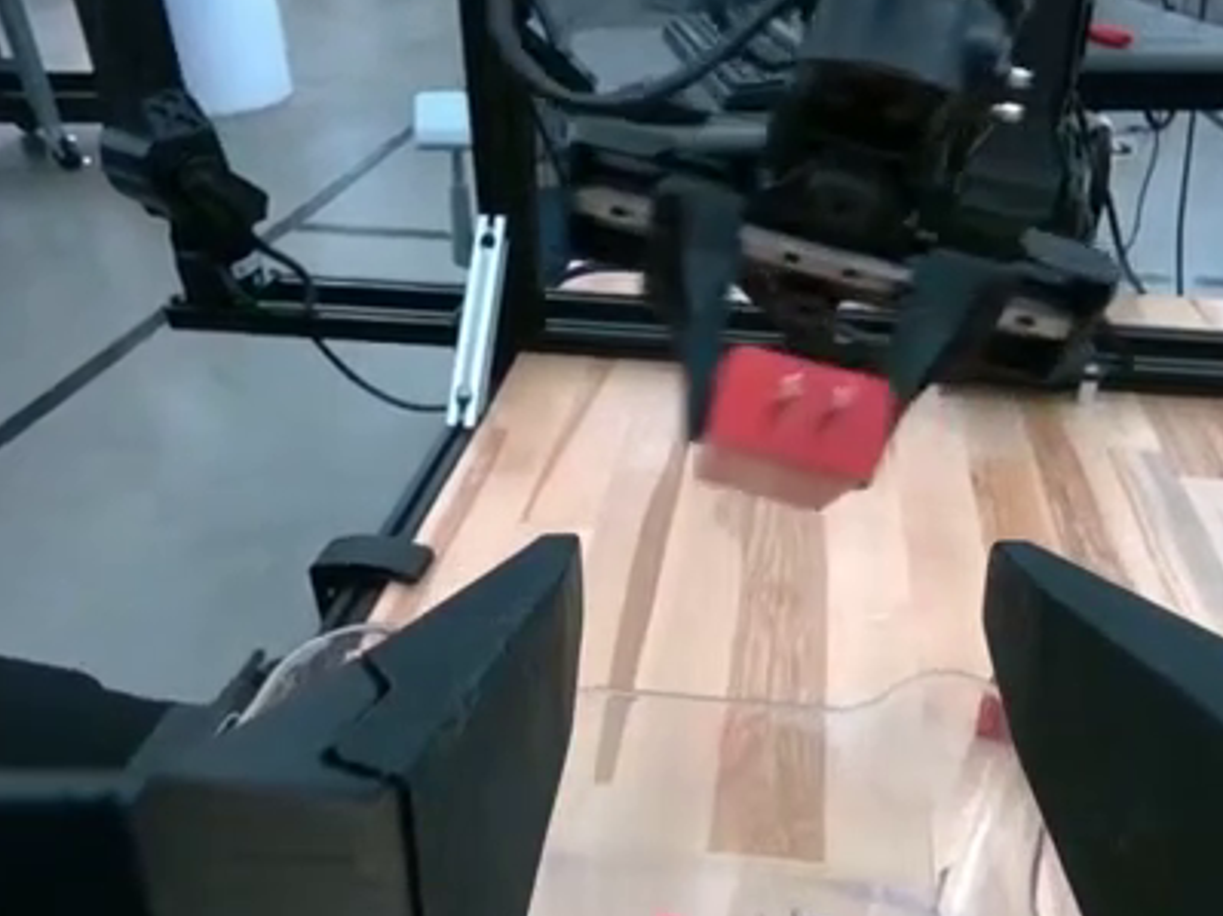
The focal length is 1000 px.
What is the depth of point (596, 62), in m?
1.303
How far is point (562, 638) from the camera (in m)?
0.094
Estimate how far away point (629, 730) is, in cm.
44.9
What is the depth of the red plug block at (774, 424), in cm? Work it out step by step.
Physical size ≈ 4.7 cm
Endpoints: (713, 409), (880, 452)
Size in the image = √((880 − 713)² + (452 − 409)²) = 172 px
Depth = focal length × physical size / size in the image = 1000 × 4.7 / 172 = 27.3 cm
